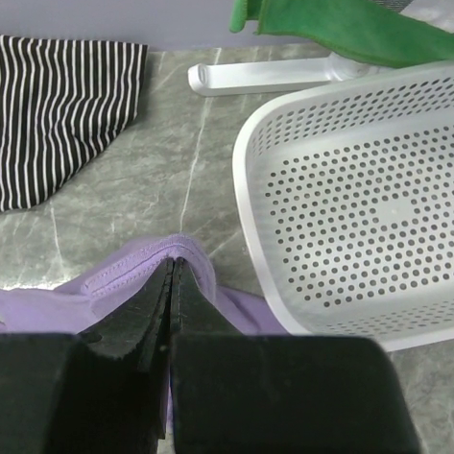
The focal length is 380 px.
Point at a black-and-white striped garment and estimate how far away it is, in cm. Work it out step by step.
Location: (28, 108)
Edge pixels: (4, 211), (16, 37)
Apparent size = √((16 − 4)² + (211 − 37)²) = 174 px
True size ≈ 19.3 cm
Depth = focal length × true size ÷ apparent size = 380 × 19.3 ÷ 174 = 42.1 cm
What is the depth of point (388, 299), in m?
0.390
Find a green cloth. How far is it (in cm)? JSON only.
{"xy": [346, 22], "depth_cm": 32.3}
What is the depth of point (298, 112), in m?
0.368
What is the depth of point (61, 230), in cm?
41.7
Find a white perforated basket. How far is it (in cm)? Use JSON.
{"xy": [360, 175], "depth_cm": 42.3}
